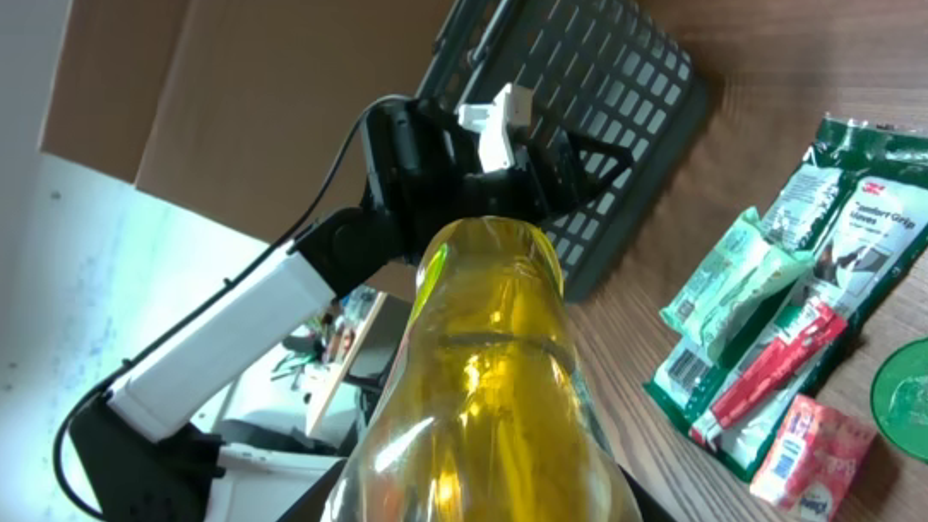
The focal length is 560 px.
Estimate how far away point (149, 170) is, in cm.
90.1
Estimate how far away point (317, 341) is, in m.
2.422
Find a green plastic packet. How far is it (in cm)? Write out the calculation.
Position in the image: (884, 182)
Edge pixels: (684, 432), (917, 130)
Size in the image = √((917 - 684)² + (432 - 130)²) = 381 px
Real size ≈ 29.4 cm
Distance from the camera = focal length × real size / size in the image = 560 × 29.4 / 381 = 43.2 cm
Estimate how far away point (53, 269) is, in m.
2.295
